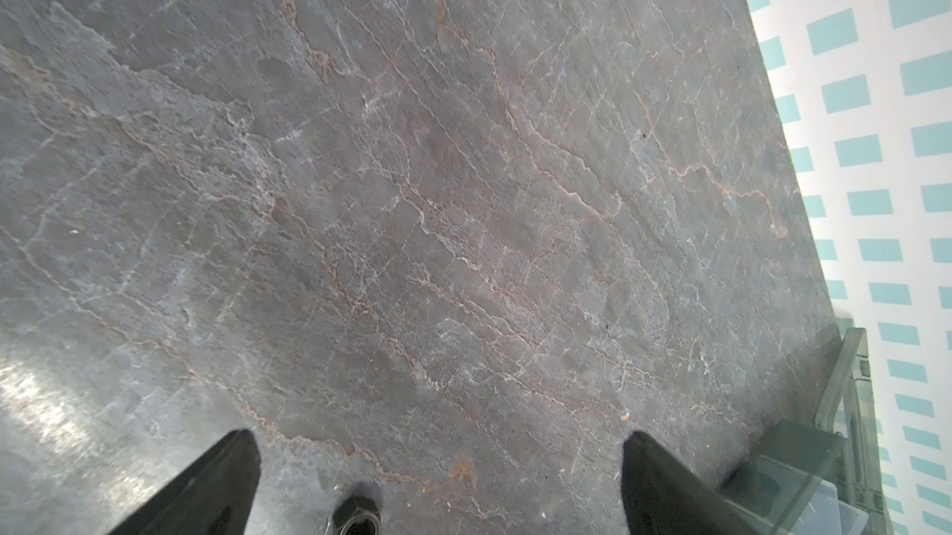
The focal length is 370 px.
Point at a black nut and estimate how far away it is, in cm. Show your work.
Position in the image: (356, 517)
Opposite edges: (332, 527), (380, 527)
Apparent size = 380 - 332 = 48 px
Real size ~ 2.3 cm
Depth = focal length * real size / apparent size = 370 * 2.3 / 48 = 17.7 cm
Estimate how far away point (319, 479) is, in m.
0.174
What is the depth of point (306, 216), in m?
0.170
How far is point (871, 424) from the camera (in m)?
0.481
